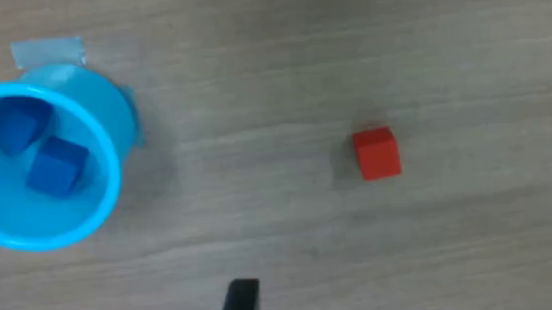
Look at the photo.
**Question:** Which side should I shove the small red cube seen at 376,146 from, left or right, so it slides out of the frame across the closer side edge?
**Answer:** Left

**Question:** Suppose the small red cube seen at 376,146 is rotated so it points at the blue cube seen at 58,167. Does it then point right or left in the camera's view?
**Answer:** Left

